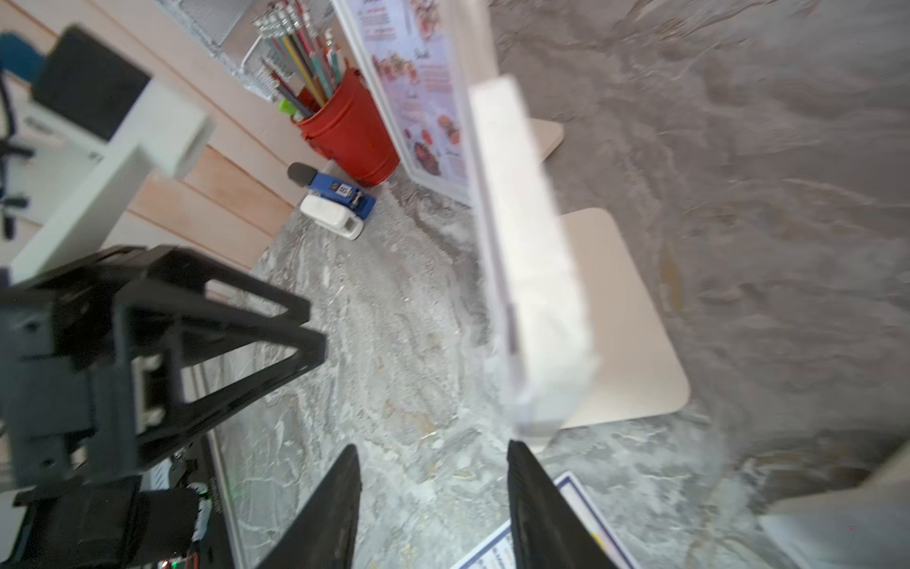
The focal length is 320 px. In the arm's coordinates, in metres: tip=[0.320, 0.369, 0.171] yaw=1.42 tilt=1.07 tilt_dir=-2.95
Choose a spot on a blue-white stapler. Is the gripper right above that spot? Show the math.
Blue-white stapler: at (340, 197)
Spot straight below the gripper: (565, 470)
Error right in the picture ~ -0.223 m
Error up in the picture ~ 0.292 m
Picture right, in the arm's axes = (cos(yaw), sin(yaw)) = (cos(1.42), sin(1.42)) = (0.150, 0.989)
Picture up, in the arm's axes = (-sin(yaw), cos(yaw)) = (-0.989, 0.150)
Move = error right * picture right + error up * picture up = -0.223 * (0.150, 0.989) + 0.292 * (-0.989, 0.150) = (-0.322, -0.177) m
Target = tip + move = (0.320, 0.369) + (-0.322, -0.177) = (-0.002, 0.192) m
Distance to move = sqrt((-0.322)**2 + (-0.177)**2) = 0.367 m
Lined up (within 0.02 m)? 0.367 >= 0.02, so no
